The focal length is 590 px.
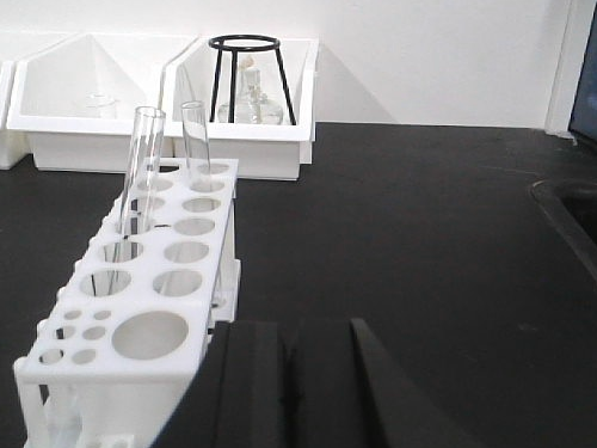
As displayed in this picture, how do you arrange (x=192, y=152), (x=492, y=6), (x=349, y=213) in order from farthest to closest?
(x=492, y=6), (x=349, y=213), (x=192, y=152)

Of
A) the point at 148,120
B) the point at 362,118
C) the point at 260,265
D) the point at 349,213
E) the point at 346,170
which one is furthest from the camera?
the point at 362,118

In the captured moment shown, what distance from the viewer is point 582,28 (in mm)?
734

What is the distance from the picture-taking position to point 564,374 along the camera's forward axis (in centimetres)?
37.2

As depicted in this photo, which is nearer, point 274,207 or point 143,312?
point 143,312

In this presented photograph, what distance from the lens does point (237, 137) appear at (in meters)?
0.587

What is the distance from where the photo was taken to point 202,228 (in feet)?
1.105

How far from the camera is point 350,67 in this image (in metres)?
0.782

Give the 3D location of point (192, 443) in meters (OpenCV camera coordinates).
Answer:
(-0.014, 0.028, 0.077)

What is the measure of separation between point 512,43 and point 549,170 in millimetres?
191

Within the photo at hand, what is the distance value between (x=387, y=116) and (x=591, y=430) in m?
0.545

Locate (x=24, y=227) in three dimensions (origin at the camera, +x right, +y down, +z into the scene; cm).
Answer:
(-24.2, 0.3, 52.2)

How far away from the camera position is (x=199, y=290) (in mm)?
272

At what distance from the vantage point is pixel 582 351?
1.285ft

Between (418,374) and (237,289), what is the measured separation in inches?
5.75

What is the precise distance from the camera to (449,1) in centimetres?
73.8

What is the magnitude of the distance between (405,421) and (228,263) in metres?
0.329

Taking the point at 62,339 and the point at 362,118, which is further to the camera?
the point at 362,118

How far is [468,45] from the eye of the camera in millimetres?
761

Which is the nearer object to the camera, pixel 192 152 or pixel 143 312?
pixel 143 312

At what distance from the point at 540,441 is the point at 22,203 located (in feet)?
1.576

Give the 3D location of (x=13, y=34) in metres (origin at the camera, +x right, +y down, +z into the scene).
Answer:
(-0.376, -0.252, 0.775)
